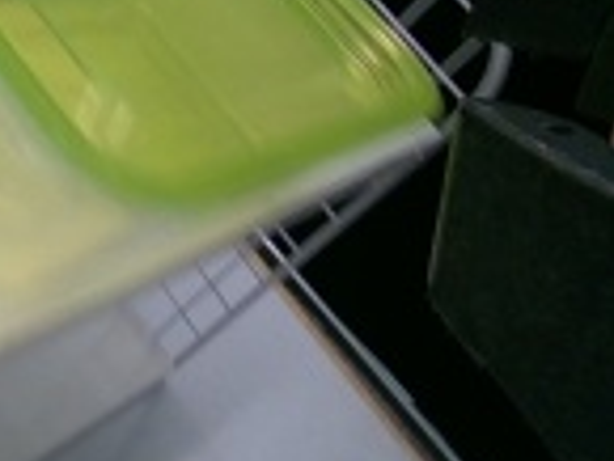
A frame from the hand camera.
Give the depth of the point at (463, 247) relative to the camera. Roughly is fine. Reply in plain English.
Approximately 110 millimetres.
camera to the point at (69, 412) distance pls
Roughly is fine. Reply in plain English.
The depth is 417 millimetres.
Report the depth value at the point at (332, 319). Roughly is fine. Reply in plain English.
Somewhere near 617 millimetres.
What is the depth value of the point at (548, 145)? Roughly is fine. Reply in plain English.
98 millimetres, roughly.
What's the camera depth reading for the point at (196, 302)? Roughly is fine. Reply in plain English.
543 millimetres, roughly.
